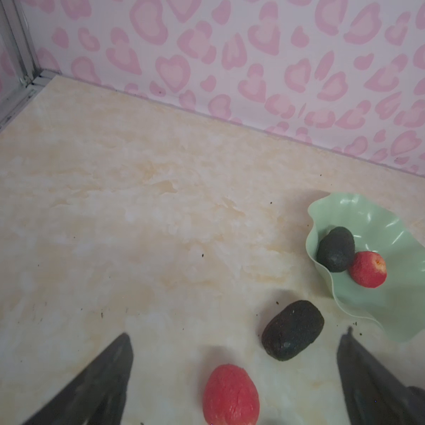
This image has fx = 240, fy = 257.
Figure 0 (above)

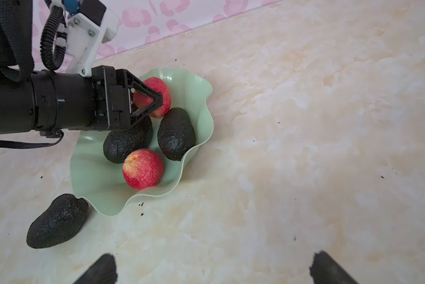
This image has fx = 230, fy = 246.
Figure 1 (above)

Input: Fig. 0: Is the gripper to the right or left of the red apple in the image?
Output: left
